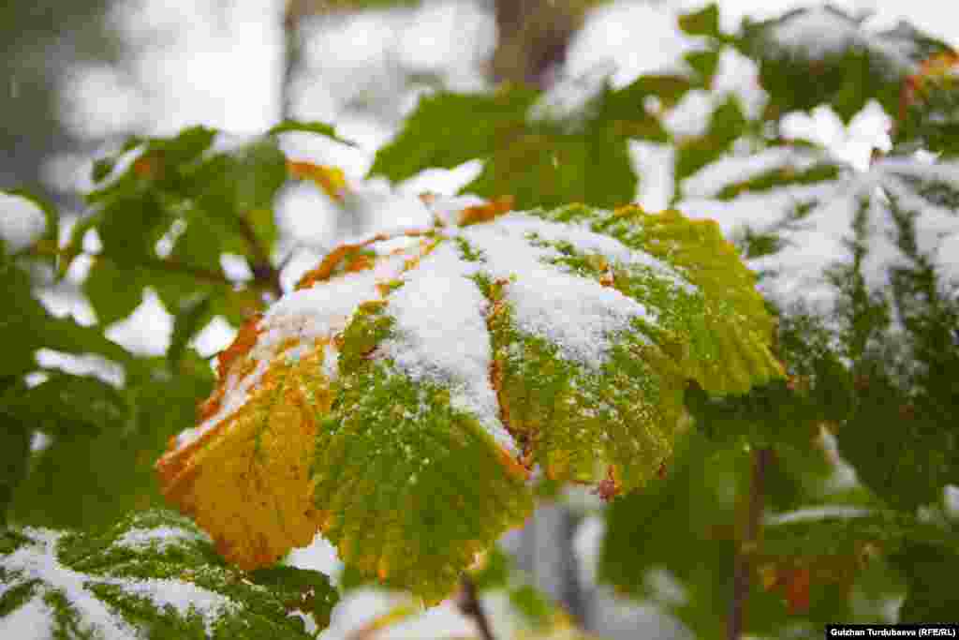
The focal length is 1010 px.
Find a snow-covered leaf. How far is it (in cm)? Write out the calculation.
Location: (464, 381)
Edges: (167, 491), (752, 275)
Span in pixels = √((752 − 167)² + (491 − 275)²) = 624 px
True span ≈ 14.5 cm
Distance = focal length × true span ÷ span in pixels = 1010 × 14.5 ÷ 624 = 23.5 cm
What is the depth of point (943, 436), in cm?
29.0
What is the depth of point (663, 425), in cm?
22.6
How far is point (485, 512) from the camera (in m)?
0.219
